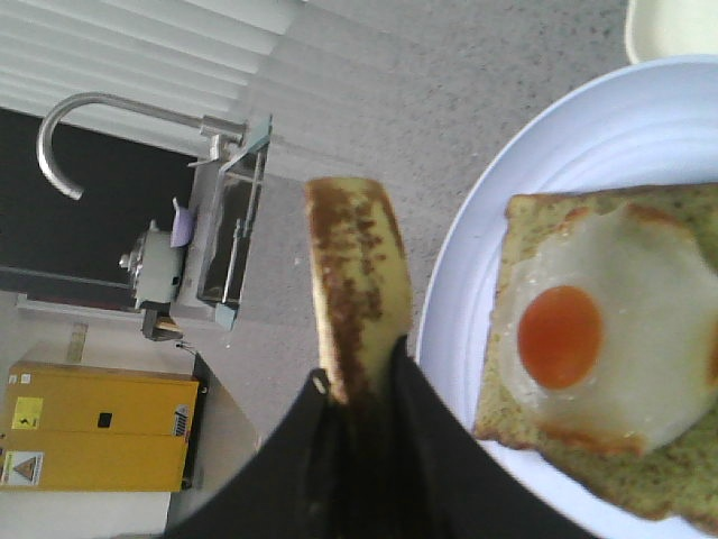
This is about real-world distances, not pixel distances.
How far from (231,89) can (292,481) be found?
1.325m

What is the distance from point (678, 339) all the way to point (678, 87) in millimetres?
90

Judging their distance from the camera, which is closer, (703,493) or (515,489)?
(515,489)

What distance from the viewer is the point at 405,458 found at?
0.090 meters

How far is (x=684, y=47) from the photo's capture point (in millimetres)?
219

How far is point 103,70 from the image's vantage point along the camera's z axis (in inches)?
51.43

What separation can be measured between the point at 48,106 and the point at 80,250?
466 mm

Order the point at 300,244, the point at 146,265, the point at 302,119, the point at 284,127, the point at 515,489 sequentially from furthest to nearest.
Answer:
the point at 146,265, the point at 284,127, the point at 302,119, the point at 300,244, the point at 515,489

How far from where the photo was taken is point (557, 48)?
297mm

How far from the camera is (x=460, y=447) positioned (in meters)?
0.081

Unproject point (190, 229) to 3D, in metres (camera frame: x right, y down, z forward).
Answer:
(-0.513, -0.083, 1.717)

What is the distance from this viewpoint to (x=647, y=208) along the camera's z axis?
19.0 cm

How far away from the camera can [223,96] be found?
1.345 m

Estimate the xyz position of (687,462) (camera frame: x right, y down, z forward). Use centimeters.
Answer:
(9.8, 6.1, 16.5)

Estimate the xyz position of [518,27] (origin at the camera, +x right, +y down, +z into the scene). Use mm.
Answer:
(98, -137, 333)

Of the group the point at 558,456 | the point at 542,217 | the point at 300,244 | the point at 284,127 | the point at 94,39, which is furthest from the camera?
the point at 94,39

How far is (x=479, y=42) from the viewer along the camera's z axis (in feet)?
1.216

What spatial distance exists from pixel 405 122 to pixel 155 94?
3.735 ft

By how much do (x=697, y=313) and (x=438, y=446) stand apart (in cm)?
12.0

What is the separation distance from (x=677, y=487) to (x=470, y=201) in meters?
0.157

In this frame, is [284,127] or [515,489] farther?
[284,127]

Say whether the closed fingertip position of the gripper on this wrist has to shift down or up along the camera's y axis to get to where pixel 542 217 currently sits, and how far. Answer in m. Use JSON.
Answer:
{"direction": "up", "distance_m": 0.049}

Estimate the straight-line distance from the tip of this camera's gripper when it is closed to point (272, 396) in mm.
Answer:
557

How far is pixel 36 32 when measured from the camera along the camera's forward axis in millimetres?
1156

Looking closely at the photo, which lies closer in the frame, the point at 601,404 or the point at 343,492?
the point at 343,492

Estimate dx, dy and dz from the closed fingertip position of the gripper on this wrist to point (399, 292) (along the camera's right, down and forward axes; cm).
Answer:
(0.5, -2.5, -1.3)

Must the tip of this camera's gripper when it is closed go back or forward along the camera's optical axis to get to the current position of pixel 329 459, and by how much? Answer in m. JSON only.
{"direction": "back", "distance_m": 0.033}
